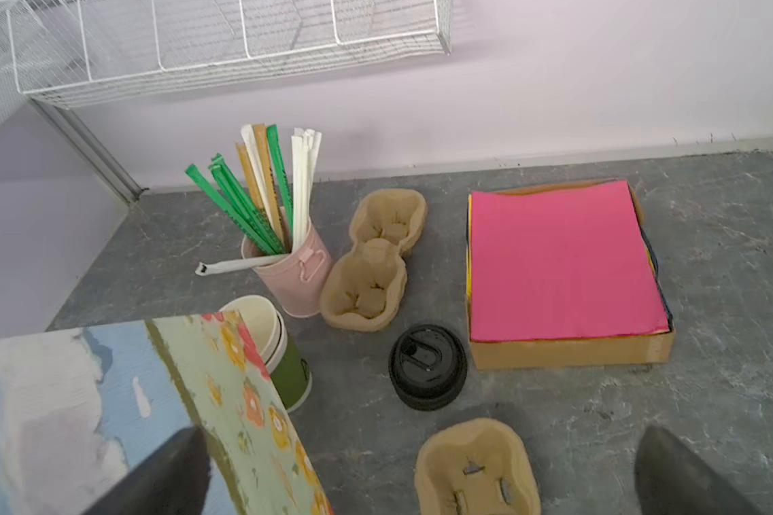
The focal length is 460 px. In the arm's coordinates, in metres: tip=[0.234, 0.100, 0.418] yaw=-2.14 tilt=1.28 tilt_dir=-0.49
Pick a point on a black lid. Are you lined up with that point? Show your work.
Black lid: pixel (428, 357)
Spot straight below the gripper: below the image
Offset right in the image ≈ -0.080 m
Offset up in the image ≈ 0.222 m
Image right, in the arm's axes = (cos(yaw), sin(yaw)) = (cos(-2.14), sin(-2.14)) = (-0.539, -0.842)
Image up, in the arm's axes = (-sin(yaw), cos(yaw)) = (0.842, -0.539)
Move = offset right * image right + offset up * image up = -0.080 * (-0.539, -0.842) + 0.222 * (0.842, -0.539) = (0.230, -0.052) m
Target = tip + move = (0.234, 0.100) + (0.230, -0.052) = (0.464, 0.048) m
Length of the move = sqrt(0.230^2 + (-0.052)^2) = 0.236 m
Lined up (within 0.02 m)? 0.236 >= 0.02, so no
